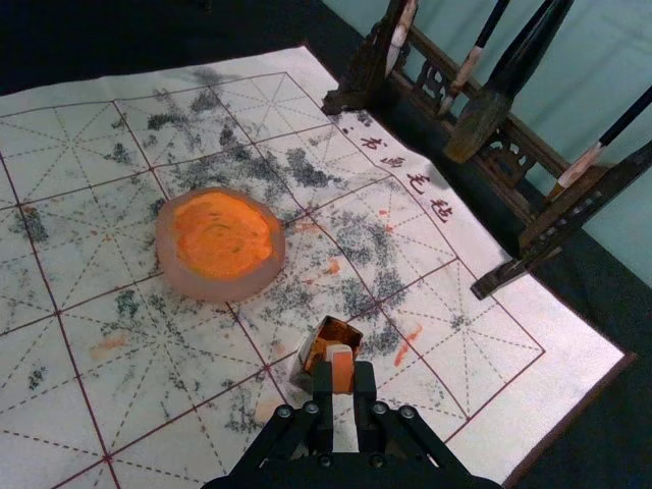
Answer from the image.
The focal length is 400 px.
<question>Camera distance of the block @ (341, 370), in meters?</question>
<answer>0.156</answer>
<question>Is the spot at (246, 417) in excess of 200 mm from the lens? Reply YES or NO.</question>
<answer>YES</answer>
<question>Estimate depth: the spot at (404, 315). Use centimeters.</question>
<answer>30.6</answer>
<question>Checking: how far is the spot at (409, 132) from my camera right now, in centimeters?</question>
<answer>44.7</answer>
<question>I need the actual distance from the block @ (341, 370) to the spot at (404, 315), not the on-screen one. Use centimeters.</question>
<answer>16.0</answer>
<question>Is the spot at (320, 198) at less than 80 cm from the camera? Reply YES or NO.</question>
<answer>YES</answer>
